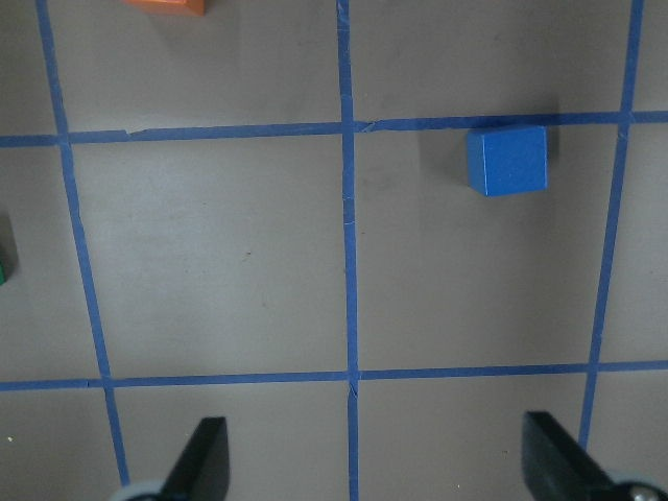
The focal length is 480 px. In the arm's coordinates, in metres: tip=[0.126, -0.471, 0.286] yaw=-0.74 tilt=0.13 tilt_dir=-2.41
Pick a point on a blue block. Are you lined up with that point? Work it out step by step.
Blue block: pixel (508, 156)
Spot straight below the gripper: (353, 245)
Offset right in the image ~ 0.120 m
Offset up in the image ~ 0.081 m
Image right, in the arm's axes = (cos(yaw), sin(yaw)) = (cos(-0.74), sin(-0.74)) = (0.738, -0.674)
Image up, in the arm's axes = (-sin(yaw), cos(yaw)) = (0.674, 0.738)
Move = offset right * image right + offset up * image up = 0.120 * (0.738, -0.674) + 0.081 * (0.674, 0.738) = (0.143, -0.021) m
Target = tip + move = (0.126, -0.471) + (0.143, -0.021) = (0.269, -0.492) m
Distance to move = sqrt(0.143**2 + (-0.021)**2) = 0.145 m
Lined up (within 0.02 m)? 0.145 >= 0.02, so no
